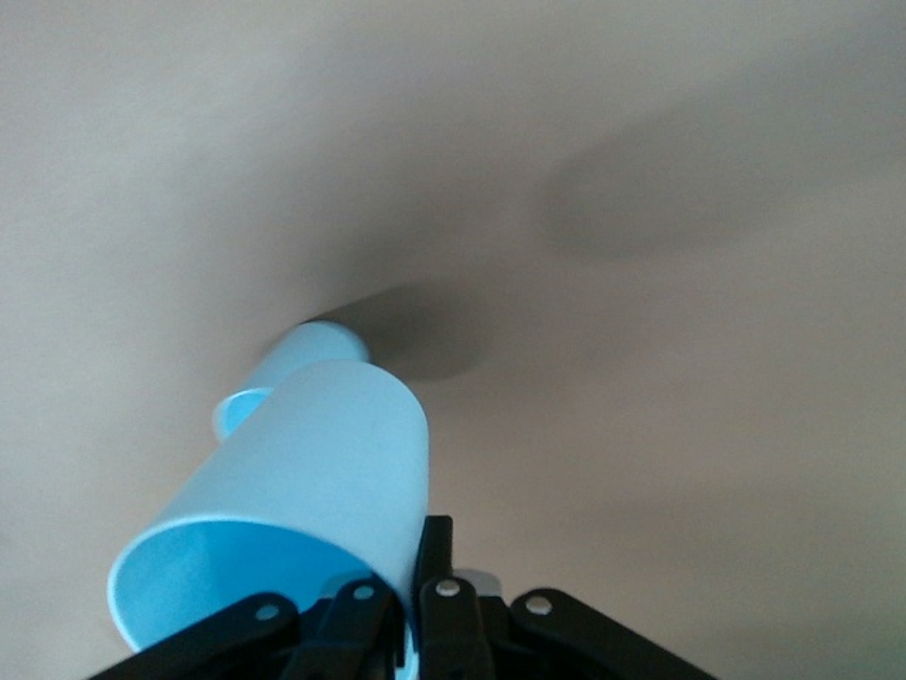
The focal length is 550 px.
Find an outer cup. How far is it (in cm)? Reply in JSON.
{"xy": [309, 499], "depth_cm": 12.0}
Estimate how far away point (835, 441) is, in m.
0.367
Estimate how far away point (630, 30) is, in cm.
24.5
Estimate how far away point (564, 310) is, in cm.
33.8
